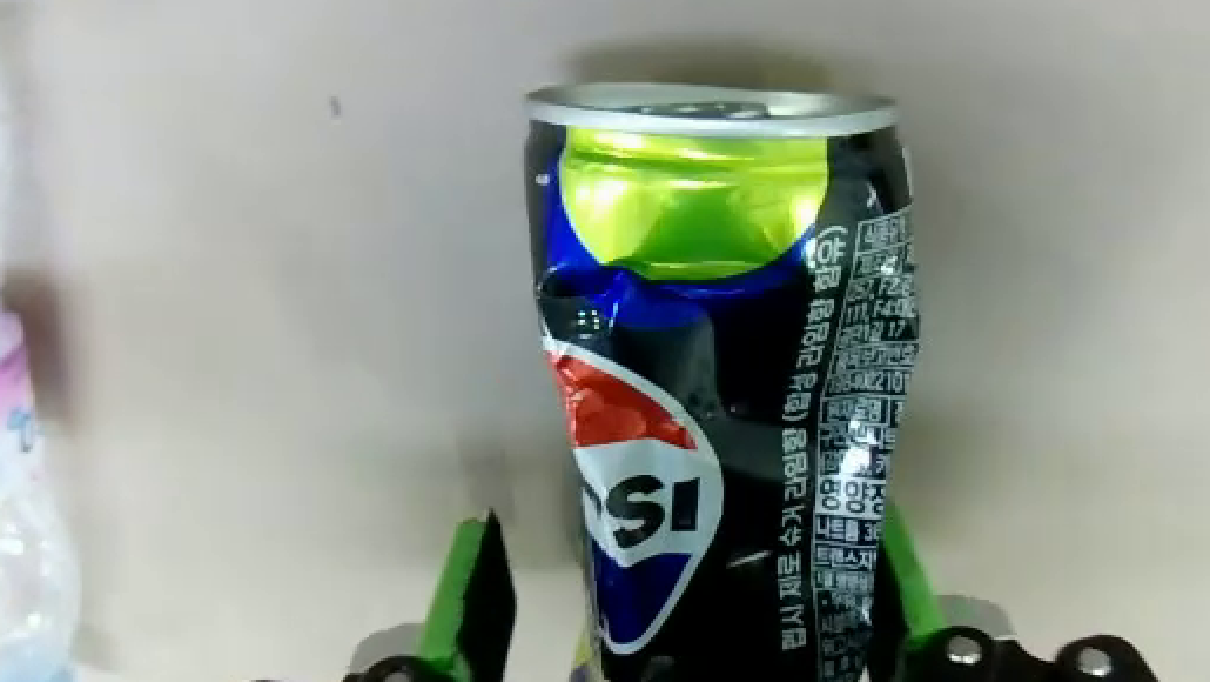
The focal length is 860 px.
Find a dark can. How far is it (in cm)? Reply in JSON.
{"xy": [722, 231], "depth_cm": 9.8}
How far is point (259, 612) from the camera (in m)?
0.180
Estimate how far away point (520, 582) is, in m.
0.172
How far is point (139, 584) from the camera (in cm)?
17.9
